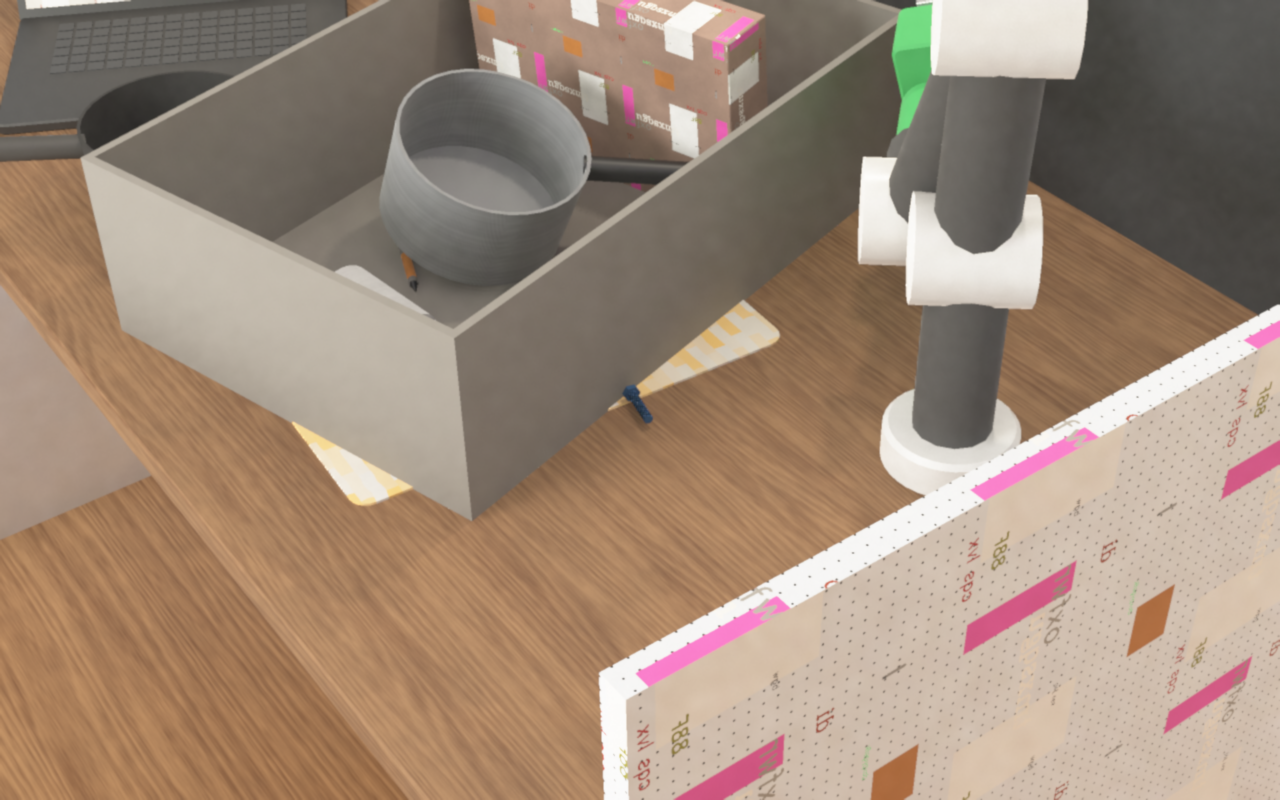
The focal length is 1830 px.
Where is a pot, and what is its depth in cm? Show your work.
Location: (491, 167)
Endpoints: (469, 283), (560, 102)
Size in the image = sqrt((560 - 469)^2 + (283 - 102)^2) = 203 px
Actual size ≈ 18.4 cm
Distance = focal length * actual size / size in the image = 1830 * 18.4 / 203 = 165.9 cm
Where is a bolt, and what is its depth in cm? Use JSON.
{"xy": [637, 402], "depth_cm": 145.2}
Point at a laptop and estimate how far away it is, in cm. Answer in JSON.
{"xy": [139, 44], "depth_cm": 193.3}
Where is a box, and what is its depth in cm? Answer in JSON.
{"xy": [634, 68], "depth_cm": 161.8}
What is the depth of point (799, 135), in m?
1.543
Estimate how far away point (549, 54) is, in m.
1.680
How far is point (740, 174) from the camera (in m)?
1.488
